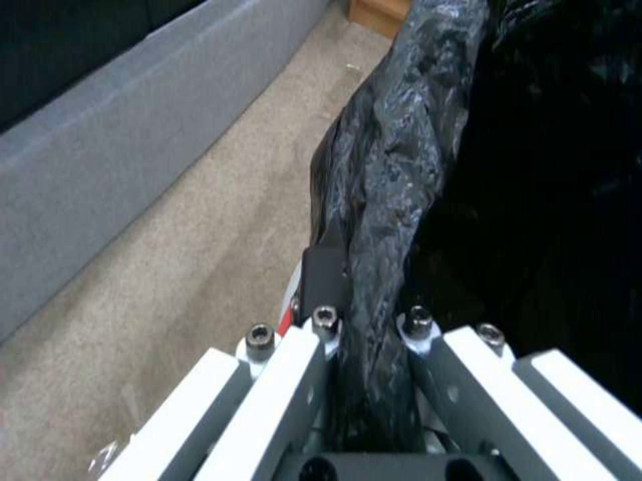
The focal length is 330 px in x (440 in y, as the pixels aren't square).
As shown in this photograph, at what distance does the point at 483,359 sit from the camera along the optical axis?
7.9 cm

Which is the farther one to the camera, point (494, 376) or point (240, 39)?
point (240, 39)

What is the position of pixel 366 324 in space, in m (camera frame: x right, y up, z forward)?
(0.013, -0.018, 0.093)

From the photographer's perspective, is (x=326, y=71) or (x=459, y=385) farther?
(x=326, y=71)

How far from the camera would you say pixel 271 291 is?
0.50m

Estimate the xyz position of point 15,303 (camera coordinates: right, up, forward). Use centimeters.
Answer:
(-36.1, -5.6, 37.6)

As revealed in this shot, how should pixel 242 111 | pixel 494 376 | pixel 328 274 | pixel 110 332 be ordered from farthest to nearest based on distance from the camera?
1. pixel 242 111
2. pixel 110 332
3. pixel 328 274
4. pixel 494 376

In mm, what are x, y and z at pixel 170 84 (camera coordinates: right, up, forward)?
(-223, 172, 474)

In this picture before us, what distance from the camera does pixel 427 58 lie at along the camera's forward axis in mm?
117

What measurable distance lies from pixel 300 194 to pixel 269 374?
53.8 centimetres

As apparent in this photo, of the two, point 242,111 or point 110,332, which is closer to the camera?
point 110,332

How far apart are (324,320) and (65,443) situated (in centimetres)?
41.9

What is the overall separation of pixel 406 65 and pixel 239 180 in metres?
0.52

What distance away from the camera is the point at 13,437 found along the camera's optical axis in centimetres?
35.5

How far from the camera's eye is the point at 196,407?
71mm

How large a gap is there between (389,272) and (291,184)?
533mm

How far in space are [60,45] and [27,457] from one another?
336mm

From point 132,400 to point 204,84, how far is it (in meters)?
0.38

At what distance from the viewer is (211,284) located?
19.17 inches

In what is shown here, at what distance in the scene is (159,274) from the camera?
0.48m

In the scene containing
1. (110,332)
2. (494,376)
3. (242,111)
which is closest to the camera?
(494,376)

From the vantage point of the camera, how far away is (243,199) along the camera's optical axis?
0.58 metres

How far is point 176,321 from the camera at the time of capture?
1.478 ft
